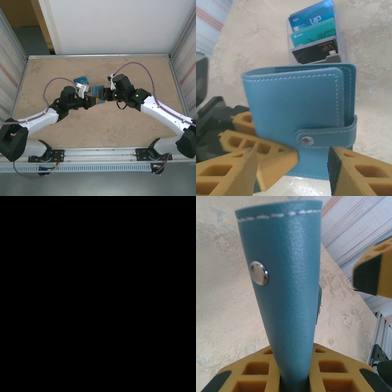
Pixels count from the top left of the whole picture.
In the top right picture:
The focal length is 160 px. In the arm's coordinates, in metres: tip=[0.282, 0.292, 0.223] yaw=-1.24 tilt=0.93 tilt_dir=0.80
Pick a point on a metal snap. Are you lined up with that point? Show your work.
Metal snap: pixel (306, 140)
Spot straight below the gripper: (320, 154)
Offset right in the image ~ -0.005 m
Offset up in the image ~ 0.010 m
Image right, in the arm's axes = (cos(yaw), sin(yaw)) = (cos(-1.24), sin(-1.24)) = (0.325, -0.946)
Image up, in the arm's axes = (-sin(yaw), cos(yaw)) = (0.946, 0.325)
Move = offset right * image right + offset up * image up = -0.005 * (0.325, -0.946) + 0.010 * (0.946, 0.325) = (0.008, 0.008) m
Goal = tip + move = (0.282, 0.292) + (0.008, 0.008) = (0.290, 0.300) m
Distance to move = sqrt(0.008**2 + 0.008**2) = 0.011 m
Lined up (within 0.02 m)? 0.011 < 0.02, so yes
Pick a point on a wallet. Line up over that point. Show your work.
Wallet: pixel (297, 110)
Spot straight below the gripper: (320, 154)
Offset right in the image ~ -0.004 m
Offset up in the image ~ 0.030 m
Image right, in the arm's axes = (cos(yaw), sin(yaw)) = (cos(-1.24), sin(-1.24)) = (0.325, -0.946)
Image up, in the arm's axes = (-sin(yaw), cos(yaw)) = (0.946, 0.325)
Move = offset right * image right + offset up * image up = -0.004 * (0.325, -0.946) + 0.030 * (0.946, 0.325) = (0.027, 0.014) m
Goal = tip + move = (0.282, 0.292) + (0.027, 0.014) = (0.309, 0.306) m
Distance to move = sqrt(0.027**2 + 0.014**2) = 0.030 m
Already lined up (within 0.02 m)? 0.030 >= 0.02, so no
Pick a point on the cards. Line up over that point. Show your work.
Cards: pixel (313, 32)
Spot straight below the gripper: (320, 154)
Offset right in the image ~ -0.047 m
Offset up in the image ~ 0.215 m
Image right, in the arm's axes = (cos(yaw), sin(yaw)) = (cos(-1.24), sin(-1.24)) = (0.325, -0.946)
Image up, in the arm's axes = (-sin(yaw), cos(yaw)) = (0.946, 0.325)
Move = offset right * image right + offset up * image up = -0.047 * (0.325, -0.946) + 0.215 * (0.946, 0.325) = (0.188, 0.114) m
Goal = tip + move = (0.282, 0.292) + (0.188, 0.114) = (0.470, 0.406) m
Distance to move = sqrt(0.188**2 + 0.114**2) = 0.220 m
Already lined up (within 0.02 m)? 0.220 >= 0.02, so no
